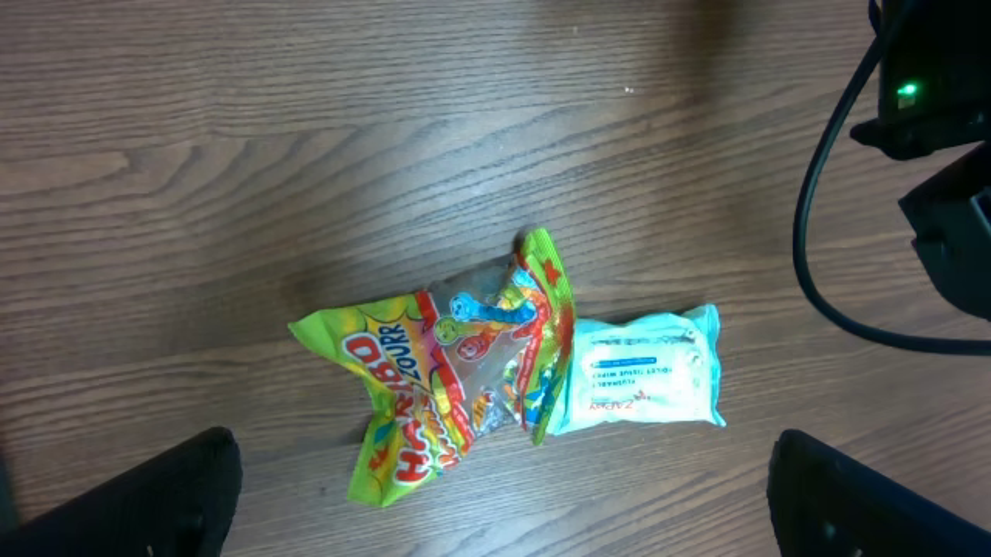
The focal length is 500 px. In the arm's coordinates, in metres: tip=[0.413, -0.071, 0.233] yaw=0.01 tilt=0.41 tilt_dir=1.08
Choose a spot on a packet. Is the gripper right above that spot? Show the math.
Packet: at (644, 370)
Going straight down, the gripper lands at: (426, 301)
Offset right in the picture ≈ 0.144 m
Offset up in the picture ≈ -0.050 m
Picture right, in the arm's axes = (cos(yaw), sin(yaw)) = (cos(0.01), sin(0.01)) = (1.000, 0.010)
Picture up, in the arm's axes = (-sin(yaw), cos(yaw)) = (-0.010, 1.000)
Move = offset right × picture right + offset up × picture up = 0.144 × (1.000, 0.010) + (-0.050) × (-0.010, 1.000) = (0.144, -0.049) m
Goal = tip + move = (0.413, -0.071) + (0.144, -0.049) = (0.557, -0.120) m
Distance to move = √(0.144² + (-0.049)²) = 0.152 m
Lined up (within 0.02 m)? 0.152 ≥ 0.02, so no
